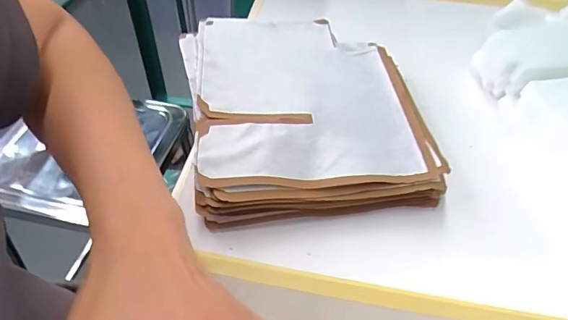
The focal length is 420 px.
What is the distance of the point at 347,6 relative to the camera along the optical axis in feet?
2.12

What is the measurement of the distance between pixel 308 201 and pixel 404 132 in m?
0.11

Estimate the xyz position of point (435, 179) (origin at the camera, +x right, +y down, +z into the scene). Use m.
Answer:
(0.119, 0.015, 0.331)

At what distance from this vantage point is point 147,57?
1.32m

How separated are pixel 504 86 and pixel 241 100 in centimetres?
27.9

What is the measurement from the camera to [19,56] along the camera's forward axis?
254 mm

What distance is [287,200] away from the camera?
1.057 feet

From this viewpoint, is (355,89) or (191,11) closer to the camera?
(355,89)

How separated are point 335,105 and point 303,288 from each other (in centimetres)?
16.8

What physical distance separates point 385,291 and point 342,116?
0.494 feet

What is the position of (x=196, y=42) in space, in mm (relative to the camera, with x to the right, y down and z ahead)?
(-94, -126, 451)

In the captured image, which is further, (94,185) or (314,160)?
(314,160)

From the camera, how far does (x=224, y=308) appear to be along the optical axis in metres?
0.20

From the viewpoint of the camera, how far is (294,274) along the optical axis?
11.89 inches

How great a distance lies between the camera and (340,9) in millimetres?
655

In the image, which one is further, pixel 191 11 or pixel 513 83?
pixel 191 11

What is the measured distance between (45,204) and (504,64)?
637 millimetres

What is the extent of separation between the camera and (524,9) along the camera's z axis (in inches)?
21.65

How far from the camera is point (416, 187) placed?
0.33 metres

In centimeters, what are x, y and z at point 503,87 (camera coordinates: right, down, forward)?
(23.2, -7.7, 44.3)

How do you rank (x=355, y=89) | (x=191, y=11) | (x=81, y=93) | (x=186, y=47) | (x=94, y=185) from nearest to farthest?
(x=94, y=185) → (x=81, y=93) → (x=355, y=89) → (x=186, y=47) → (x=191, y=11)

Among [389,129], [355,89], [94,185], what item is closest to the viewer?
[94,185]

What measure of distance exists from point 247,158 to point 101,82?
119mm
